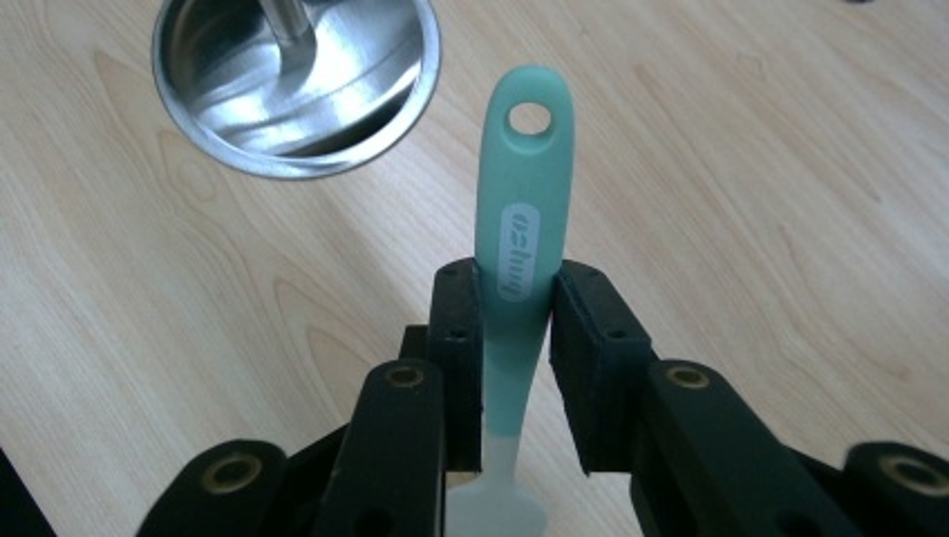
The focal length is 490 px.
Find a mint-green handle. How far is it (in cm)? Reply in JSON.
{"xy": [524, 173], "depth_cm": 8.6}
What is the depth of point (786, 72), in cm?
27.8
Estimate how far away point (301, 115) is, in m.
0.249
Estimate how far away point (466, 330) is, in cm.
7.7
